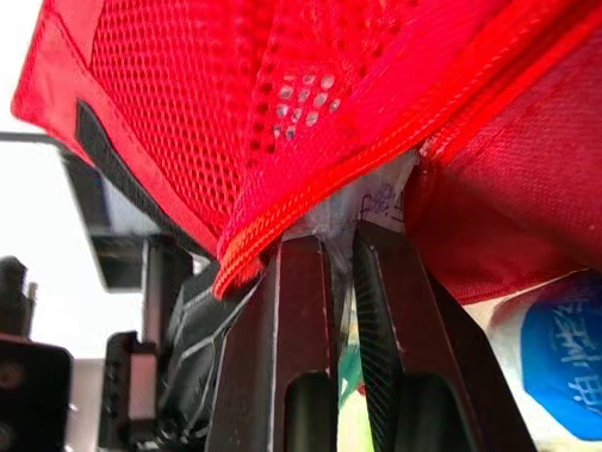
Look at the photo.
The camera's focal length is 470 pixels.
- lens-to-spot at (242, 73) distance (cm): 9
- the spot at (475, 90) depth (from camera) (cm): 7
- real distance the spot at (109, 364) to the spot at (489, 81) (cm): 13
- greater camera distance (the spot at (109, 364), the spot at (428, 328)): spot at (109, 364)
